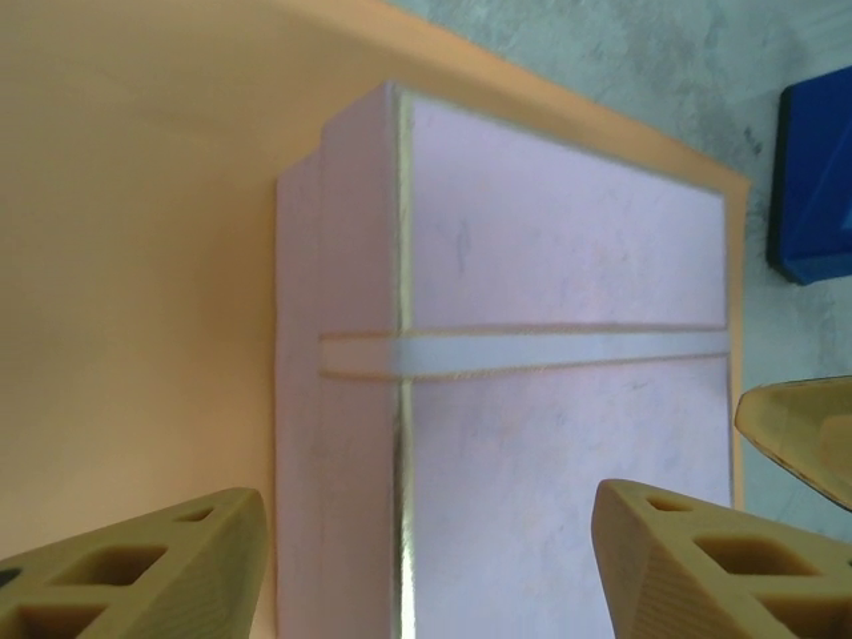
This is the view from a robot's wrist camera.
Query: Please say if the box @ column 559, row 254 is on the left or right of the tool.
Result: right
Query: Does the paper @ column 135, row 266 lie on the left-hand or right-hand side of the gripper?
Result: left
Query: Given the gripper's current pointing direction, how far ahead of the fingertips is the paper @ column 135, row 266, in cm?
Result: 5.9
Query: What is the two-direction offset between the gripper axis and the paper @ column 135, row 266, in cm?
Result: left 7.7 / up 2.4
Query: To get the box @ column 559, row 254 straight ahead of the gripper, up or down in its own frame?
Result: up
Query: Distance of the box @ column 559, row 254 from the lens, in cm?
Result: 13.4
